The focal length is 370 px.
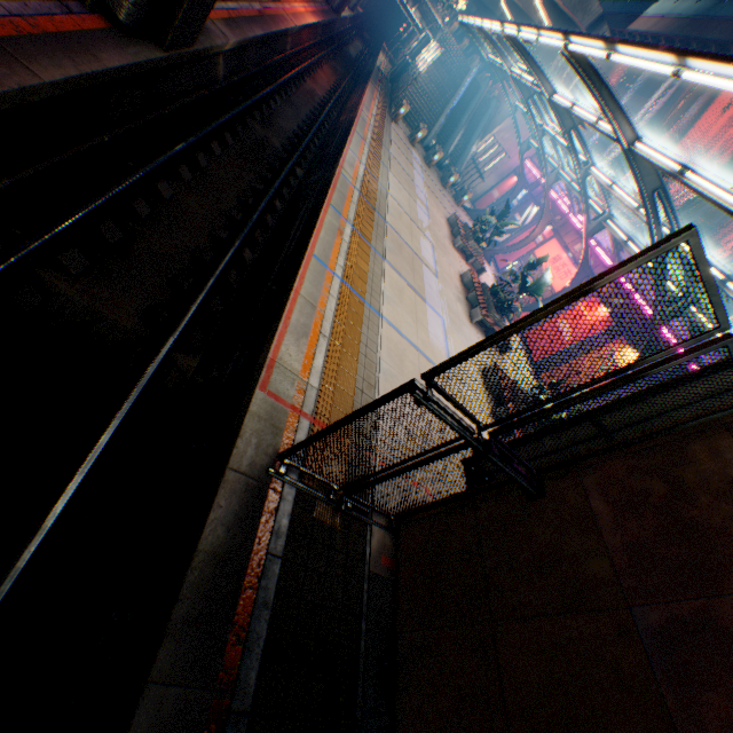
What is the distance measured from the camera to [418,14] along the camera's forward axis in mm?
33906

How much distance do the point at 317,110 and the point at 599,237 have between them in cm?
1841

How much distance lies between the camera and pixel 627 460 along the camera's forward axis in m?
4.30

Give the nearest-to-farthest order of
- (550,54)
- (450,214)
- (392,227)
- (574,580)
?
1. (574,580)
2. (392,227)
3. (450,214)
4. (550,54)

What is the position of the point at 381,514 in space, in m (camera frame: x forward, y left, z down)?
(6.08, -0.26, 2.46)

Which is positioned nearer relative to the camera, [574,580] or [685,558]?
[685,558]

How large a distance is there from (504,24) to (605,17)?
95.6 ft

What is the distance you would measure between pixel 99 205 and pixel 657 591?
29.2 ft

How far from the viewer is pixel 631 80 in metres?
29.1

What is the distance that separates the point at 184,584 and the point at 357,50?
166 ft

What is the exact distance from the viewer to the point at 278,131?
44.6 ft

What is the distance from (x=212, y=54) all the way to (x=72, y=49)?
5718 mm

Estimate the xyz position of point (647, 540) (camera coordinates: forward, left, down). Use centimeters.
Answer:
(377, -289, 178)

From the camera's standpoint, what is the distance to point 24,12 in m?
5.49

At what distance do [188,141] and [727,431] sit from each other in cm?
1090

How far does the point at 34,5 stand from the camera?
5.71 m

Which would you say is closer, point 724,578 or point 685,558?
point 724,578

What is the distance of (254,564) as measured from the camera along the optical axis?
418cm

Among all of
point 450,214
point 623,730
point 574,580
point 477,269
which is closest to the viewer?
point 623,730

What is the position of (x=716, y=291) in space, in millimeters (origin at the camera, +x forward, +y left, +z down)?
(2852, -2722, -584)

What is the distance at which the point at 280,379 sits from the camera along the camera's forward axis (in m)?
5.86

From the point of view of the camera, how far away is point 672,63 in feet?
16.8
